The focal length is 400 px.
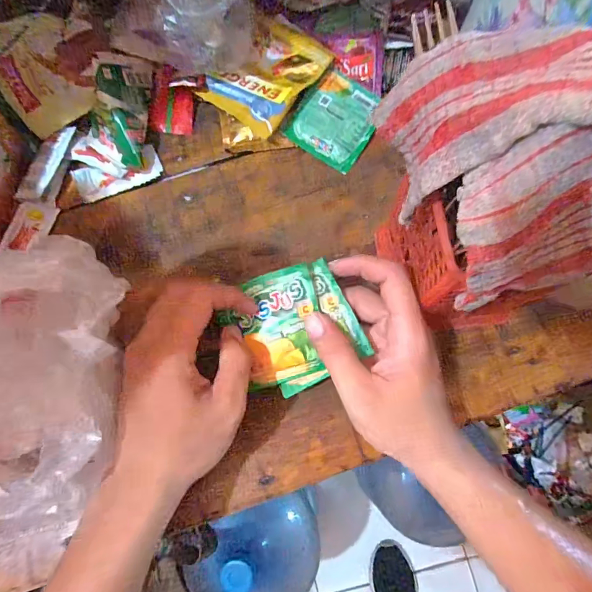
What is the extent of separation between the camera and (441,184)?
181 mm

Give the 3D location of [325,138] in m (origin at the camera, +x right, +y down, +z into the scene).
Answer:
(0.027, -0.146, 0.370)

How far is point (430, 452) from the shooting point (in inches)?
9.88

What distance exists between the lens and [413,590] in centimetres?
99.2

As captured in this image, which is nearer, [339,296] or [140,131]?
[339,296]

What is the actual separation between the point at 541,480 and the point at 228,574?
0.818 metres

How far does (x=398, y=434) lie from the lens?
0.250 metres

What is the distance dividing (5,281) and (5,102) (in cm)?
26.6

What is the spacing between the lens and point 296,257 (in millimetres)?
345

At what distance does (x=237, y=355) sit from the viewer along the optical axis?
263 mm

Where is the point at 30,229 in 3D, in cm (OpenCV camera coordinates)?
(-23.2, -5.8, 34.9)

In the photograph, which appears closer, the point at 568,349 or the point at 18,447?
the point at 18,447

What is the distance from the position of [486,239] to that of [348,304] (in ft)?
0.447

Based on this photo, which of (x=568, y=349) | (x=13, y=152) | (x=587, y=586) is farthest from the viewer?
(x=13, y=152)

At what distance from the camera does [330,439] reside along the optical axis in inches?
12.01

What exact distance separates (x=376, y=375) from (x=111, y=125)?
30.9 cm

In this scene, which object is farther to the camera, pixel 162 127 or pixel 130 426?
pixel 162 127

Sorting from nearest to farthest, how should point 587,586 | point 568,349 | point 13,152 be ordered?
1. point 587,586
2. point 568,349
3. point 13,152

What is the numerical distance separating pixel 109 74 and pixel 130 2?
0.074 m

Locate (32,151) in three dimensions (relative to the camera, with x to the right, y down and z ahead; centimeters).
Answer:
(-24.3, -13.3, 36.9)

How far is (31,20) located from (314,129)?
26.1 centimetres

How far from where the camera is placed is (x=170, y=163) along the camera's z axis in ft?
1.221

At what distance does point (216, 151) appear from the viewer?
375 mm
